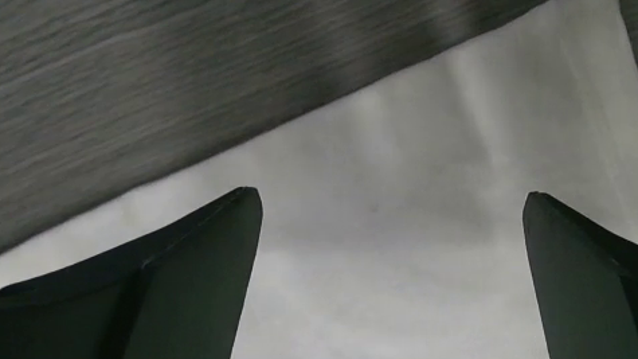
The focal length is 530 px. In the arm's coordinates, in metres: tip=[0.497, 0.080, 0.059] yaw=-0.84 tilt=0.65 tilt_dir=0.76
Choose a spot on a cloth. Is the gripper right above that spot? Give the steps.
Cloth: pixel (391, 344)
Going straight down, the gripper lands at: (392, 172)
Offset right in the picture ≈ 0.000 m
Offset up in the picture ≈ -0.070 m
Picture right, in the arm's axes = (cos(yaw), sin(yaw)) = (cos(-0.84), sin(-0.84)) = (0.667, -0.745)
Picture up, in the arm's axes = (-sin(yaw), cos(yaw)) = (0.745, 0.667)
Move = offset right · picture right + offset up · picture up = 0.000 · (0.667, -0.745) + (-0.070) · (0.745, 0.667) = (-0.052, -0.047) m
Goal = tip + move = (0.497, 0.080) + (-0.052, -0.047) = (0.445, 0.033) m
Length of the move = √((-0.052)² + (-0.047)²) = 0.070 m
Lined up (within 0.02 m)? 0.070 ≥ 0.02, so no
